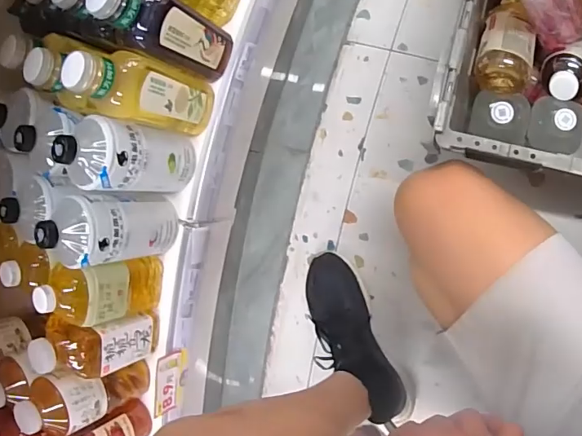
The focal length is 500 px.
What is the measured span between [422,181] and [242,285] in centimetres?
48.7

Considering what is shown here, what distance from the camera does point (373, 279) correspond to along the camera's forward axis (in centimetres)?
88.1

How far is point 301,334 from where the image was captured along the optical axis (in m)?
0.938

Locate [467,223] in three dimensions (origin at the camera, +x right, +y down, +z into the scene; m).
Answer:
(0.198, 0.007, 0.540)

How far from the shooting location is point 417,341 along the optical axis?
865 mm

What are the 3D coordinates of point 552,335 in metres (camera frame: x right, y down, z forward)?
(0.258, 0.123, 0.449)

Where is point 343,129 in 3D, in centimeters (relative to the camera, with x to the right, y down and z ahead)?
(9.1, -15.8, 89.2)

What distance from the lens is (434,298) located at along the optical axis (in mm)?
571

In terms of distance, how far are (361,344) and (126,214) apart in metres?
0.416

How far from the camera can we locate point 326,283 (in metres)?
0.875

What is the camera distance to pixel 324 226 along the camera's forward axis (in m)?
0.910

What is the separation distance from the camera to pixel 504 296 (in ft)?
1.601

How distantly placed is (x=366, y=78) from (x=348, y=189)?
7.91 inches

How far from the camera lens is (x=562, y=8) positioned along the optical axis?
1.642ft

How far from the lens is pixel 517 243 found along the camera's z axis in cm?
50.8
